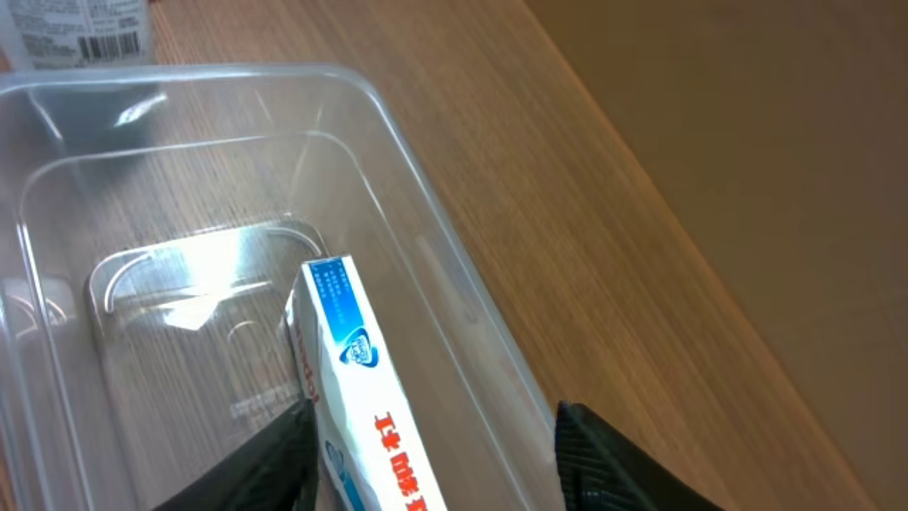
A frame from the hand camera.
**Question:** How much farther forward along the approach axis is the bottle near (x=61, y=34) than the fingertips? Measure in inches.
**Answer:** 6.3 inches more.

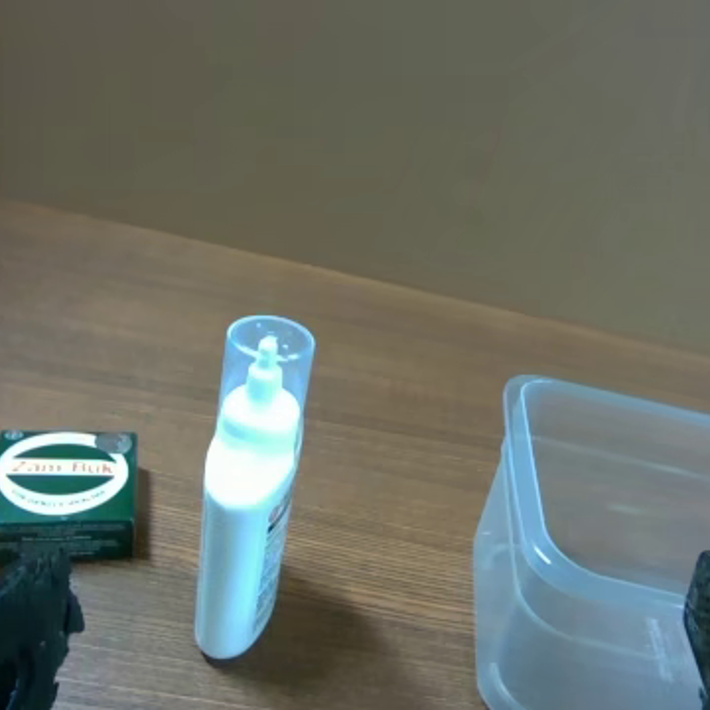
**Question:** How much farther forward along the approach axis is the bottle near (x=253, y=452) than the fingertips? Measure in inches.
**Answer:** 4.2 inches more.

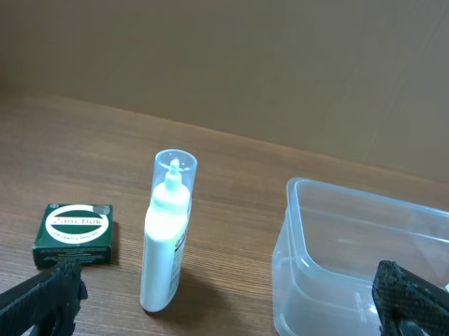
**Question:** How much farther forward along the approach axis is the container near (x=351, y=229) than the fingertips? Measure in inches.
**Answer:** 7.7 inches more.

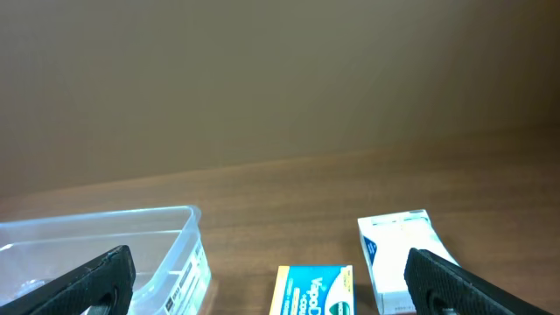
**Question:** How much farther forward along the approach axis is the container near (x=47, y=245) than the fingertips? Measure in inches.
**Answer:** 8.9 inches more.

